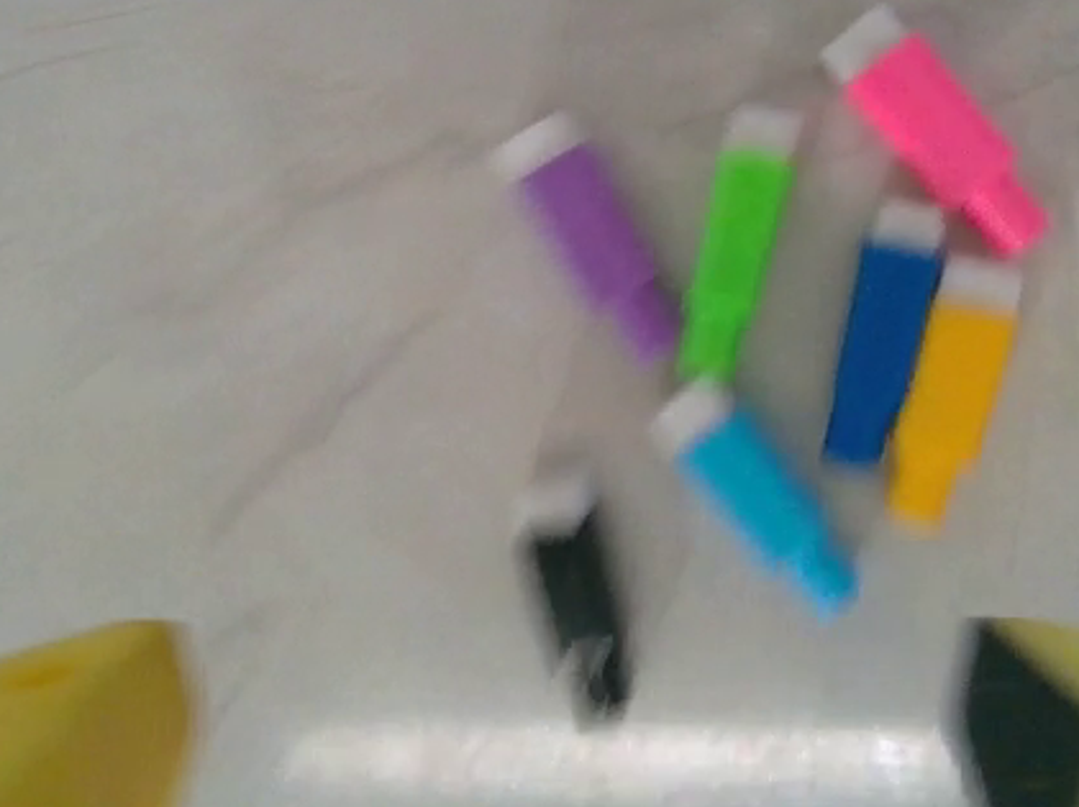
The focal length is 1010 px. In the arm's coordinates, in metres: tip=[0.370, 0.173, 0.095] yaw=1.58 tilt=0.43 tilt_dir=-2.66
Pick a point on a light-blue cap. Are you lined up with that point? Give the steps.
Light-blue cap: at (757, 495)
Where the gripper would land: (670, 464)
Error right in the picture ≈ 0.014 m
Error up in the picture ≈ -0.002 m
Picture right, in the arm's axes = (cos(yaw), sin(yaw)) = (cos(1.58), sin(1.58)) = (-0.009, 1.000)
Picture up, in the arm's axes = (-sin(yaw), cos(yaw)) = (-1.000, -0.009)
Move = error right * picture right + error up * picture up = 0.014 * (-0.009, 1.000) + (-0.002) * (-1.000, -0.009) = (0.002, 0.014) m
Target = tip + move = (0.370, 0.173) + (0.002, 0.014) = (0.372, 0.187) m
Distance to move = sqrt(0.002^2 + 0.014^2) = 0.014 m
Lined up (within 0.02 m)? 0.014 < 0.02, so yes
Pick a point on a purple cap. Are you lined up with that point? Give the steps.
Purple cap: at (593, 234)
Where the gripper would land: (670, 464)
Error right in the picture ≈ -0.013 m
Error up in the picture ≈ 0.039 m
Picture right, in the arm's axes = (cos(yaw), sin(yaw)) = (cos(1.58), sin(1.58)) = (-0.009, 1.000)
Picture up, in the arm's axes = (-sin(yaw), cos(yaw)) = (-1.000, -0.009)
Move = error right * picture right + error up * picture up = -0.013 * (-0.009, 1.000) + 0.039 * (-1.000, -0.009) = (-0.039, -0.013) m
Target = tip + move = (0.370, 0.173) + (-0.039, -0.013) = (0.331, 0.160) m
Distance to move = sqrt((-0.039)^2 + (-0.013)^2) = 0.041 m
Lined up (within 0.02 m)? 0.041 >= 0.02, so no
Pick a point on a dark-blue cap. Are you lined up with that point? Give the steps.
Dark-blue cap: at (880, 329)
Where the gripper would land: (670, 464)
Error right in the picture ≈ 0.032 m
Error up in the picture ≈ 0.025 m
Picture right, in the arm's axes = (cos(yaw), sin(yaw)) = (cos(1.58), sin(1.58)) = (-0.009, 1.000)
Picture up, in the arm's axes = (-sin(yaw), cos(yaw)) = (-1.000, -0.009)
Move = error right * picture right + error up * picture up = 0.032 * (-0.009, 1.000) + 0.025 * (-1.000, -0.009) = (-0.025, 0.032) m
Target = tip + move = (0.370, 0.173) + (-0.025, 0.032) = (0.345, 0.205) m
Distance to move = sqrt((-0.025)^2 + 0.032^2) = 0.041 m
Lined up (within 0.02 m)? 0.041 >= 0.02, so no
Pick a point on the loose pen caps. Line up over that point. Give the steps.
Loose pen caps: at (739, 290)
Where the gripper would land: (670, 464)
Error right in the picture ≈ 0.011 m
Error up in the picture ≈ 0.031 m
Picture right, in the arm's axes = (cos(yaw), sin(yaw)) = (cos(1.58), sin(1.58)) = (-0.009, 1.000)
Picture up, in the arm's axes = (-sin(yaw), cos(yaw)) = (-1.000, -0.009)
Move = error right * picture right + error up * picture up = 0.011 * (-0.009, 1.000) + 0.031 * (-1.000, -0.009) = (-0.031, 0.011) m
Target = tip + move = (0.370, 0.173) + (-0.031, 0.011) = (0.339, 0.184) m
Distance to move = sqrt((-0.031)^2 + 0.011^2) = 0.033 m
Already lined up (within 0.02 m)? 0.033 >= 0.02, so no
